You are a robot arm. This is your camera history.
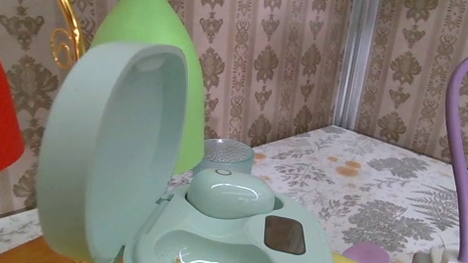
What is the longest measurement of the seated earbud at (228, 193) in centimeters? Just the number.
2.1
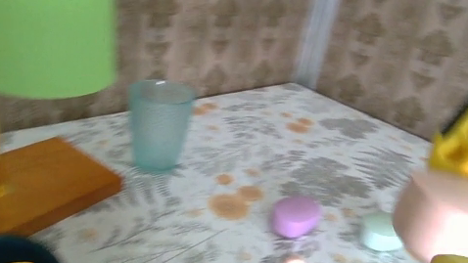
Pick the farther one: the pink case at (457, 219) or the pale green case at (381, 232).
pale green case
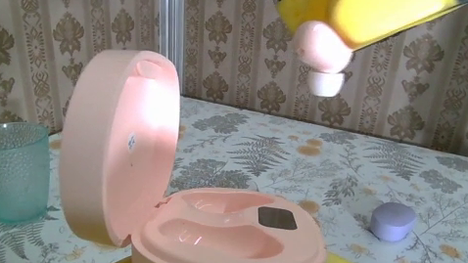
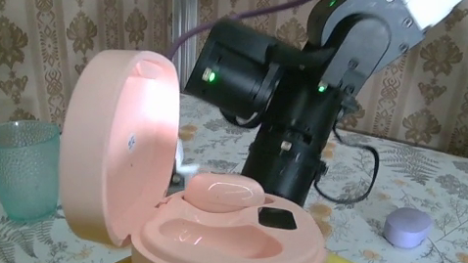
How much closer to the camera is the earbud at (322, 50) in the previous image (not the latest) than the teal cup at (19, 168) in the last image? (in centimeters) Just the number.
25.9
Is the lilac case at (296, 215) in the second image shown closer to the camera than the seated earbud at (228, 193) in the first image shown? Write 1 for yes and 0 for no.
0
